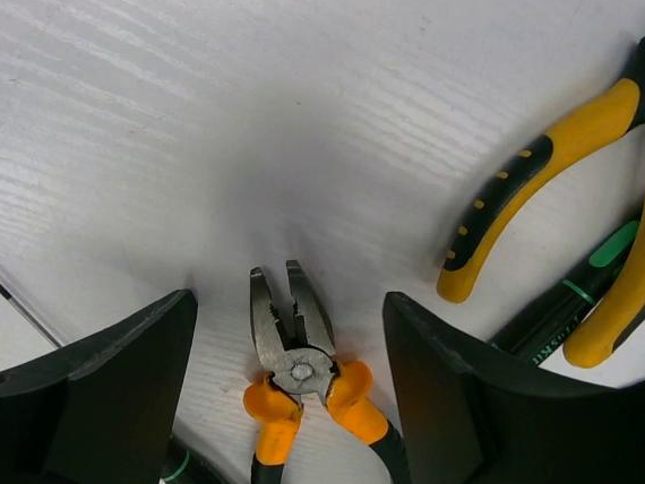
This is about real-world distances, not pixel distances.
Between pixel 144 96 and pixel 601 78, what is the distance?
0.137 metres

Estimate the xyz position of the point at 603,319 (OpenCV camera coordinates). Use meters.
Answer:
(0.092, 0.026, 0.147)

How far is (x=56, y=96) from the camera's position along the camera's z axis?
11.7 centimetres

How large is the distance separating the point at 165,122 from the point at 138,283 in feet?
0.173

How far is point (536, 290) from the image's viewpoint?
16.6cm

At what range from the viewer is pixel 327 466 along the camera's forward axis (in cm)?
18.7

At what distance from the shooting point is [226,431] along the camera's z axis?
0.562 ft

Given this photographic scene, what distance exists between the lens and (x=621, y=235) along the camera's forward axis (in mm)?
155

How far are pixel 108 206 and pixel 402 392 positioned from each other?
0.101 meters

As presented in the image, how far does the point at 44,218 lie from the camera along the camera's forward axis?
5.07 inches

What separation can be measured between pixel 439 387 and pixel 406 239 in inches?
2.69

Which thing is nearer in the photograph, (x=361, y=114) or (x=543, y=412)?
(x=543, y=412)

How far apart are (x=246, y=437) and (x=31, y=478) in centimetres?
12.1

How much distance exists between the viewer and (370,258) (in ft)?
0.494

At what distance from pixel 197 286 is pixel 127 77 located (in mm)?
66

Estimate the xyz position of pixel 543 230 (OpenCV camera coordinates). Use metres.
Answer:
(0.077, -0.004, 0.157)

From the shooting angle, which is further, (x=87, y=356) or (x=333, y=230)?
(x=333, y=230)

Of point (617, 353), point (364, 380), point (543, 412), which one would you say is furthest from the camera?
point (617, 353)

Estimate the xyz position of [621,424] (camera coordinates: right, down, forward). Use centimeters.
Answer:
(2.9, 1.8, 4.3)

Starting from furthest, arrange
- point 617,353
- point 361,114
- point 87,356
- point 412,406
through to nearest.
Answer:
point 617,353 → point 361,114 → point 412,406 → point 87,356

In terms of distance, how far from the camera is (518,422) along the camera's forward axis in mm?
56

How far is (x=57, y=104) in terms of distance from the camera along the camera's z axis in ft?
0.386
